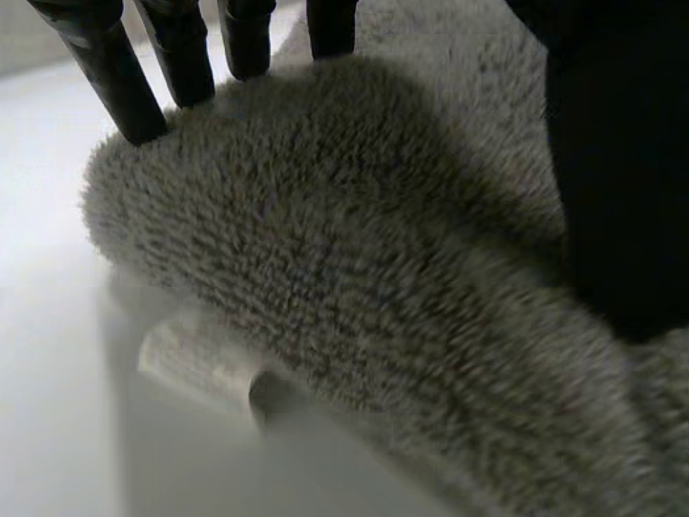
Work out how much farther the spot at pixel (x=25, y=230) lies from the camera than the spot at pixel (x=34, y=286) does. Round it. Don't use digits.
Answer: four centimetres
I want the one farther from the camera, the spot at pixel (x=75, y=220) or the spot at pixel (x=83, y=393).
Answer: the spot at pixel (x=75, y=220)
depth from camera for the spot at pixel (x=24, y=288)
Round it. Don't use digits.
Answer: nineteen centimetres
